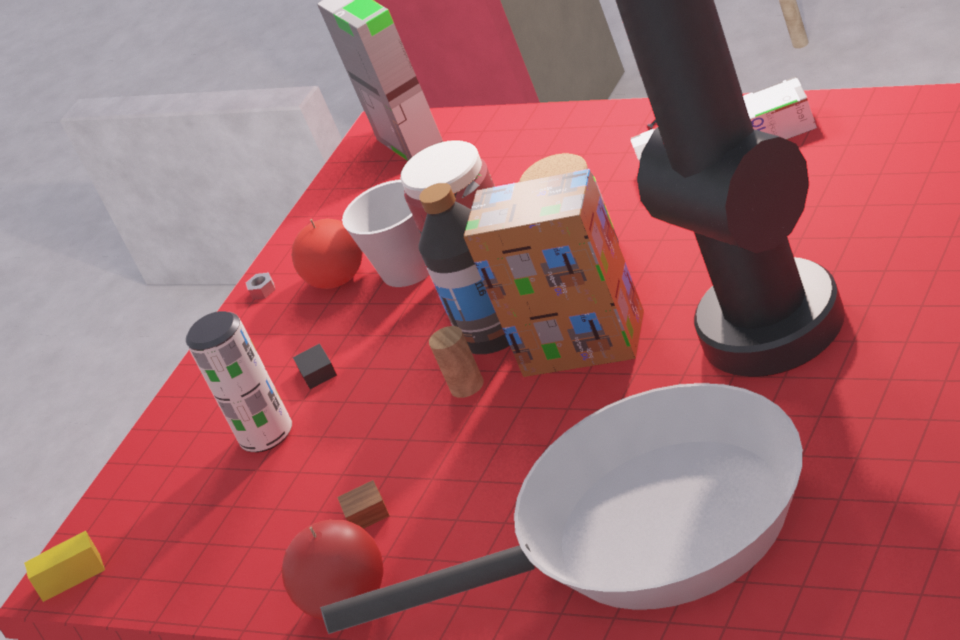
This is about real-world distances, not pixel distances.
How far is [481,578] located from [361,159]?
783mm

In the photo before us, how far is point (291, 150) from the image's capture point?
369.4cm

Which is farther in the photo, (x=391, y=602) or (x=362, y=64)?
(x=362, y=64)

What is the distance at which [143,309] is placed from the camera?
4021 millimetres

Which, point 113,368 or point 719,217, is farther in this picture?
point 113,368

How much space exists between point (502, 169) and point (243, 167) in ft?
4.689

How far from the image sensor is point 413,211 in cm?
218.3

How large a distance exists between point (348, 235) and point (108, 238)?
2034mm

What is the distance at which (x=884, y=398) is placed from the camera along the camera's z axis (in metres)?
1.915

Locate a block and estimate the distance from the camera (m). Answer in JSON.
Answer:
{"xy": [64, 566], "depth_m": 2.077}

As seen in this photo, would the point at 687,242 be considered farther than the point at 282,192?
No

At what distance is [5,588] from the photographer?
352.0 centimetres

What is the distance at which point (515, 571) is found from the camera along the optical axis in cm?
184.8

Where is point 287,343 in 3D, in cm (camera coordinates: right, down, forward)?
(-18.9, 2.3, 228.2)

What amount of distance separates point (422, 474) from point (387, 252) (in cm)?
29.5

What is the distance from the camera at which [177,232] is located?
3.945 meters

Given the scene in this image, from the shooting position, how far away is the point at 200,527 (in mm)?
2094

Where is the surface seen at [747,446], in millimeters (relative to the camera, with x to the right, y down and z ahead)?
(221, 104, 1915)
